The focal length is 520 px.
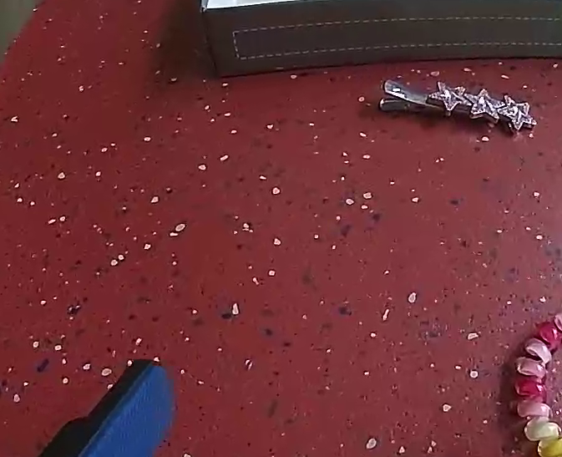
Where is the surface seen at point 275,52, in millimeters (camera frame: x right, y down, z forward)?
(-4, -75, 213)

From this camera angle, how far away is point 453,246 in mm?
161

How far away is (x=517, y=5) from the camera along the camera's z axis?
0.184 meters

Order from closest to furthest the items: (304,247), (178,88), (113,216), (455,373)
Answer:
(455,373)
(304,247)
(113,216)
(178,88)

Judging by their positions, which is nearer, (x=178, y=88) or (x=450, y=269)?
(x=450, y=269)

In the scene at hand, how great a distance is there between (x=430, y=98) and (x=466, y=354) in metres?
0.100

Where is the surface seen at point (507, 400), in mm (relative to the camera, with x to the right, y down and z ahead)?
(62, 50, 130)

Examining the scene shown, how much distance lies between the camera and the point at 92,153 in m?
0.216

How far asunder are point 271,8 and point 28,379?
0.166 m

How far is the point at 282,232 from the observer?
0.175 meters

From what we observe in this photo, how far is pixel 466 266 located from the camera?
15.7 centimetres

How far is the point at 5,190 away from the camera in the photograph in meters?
0.214

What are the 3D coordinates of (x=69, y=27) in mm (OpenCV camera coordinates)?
(-138, -122, 288)

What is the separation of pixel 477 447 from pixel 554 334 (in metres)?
0.040

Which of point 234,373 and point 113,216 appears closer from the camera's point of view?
point 234,373

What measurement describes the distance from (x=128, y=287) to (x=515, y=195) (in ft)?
0.459

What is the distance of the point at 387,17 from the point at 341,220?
89 millimetres

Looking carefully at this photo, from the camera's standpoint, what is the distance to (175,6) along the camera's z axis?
27.8cm

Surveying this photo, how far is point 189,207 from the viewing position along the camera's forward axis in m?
0.188

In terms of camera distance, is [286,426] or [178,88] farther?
[178,88]

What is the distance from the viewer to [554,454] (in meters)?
0.114

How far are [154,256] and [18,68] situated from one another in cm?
18.0

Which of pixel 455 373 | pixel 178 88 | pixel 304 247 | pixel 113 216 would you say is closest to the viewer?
pixel 455 373
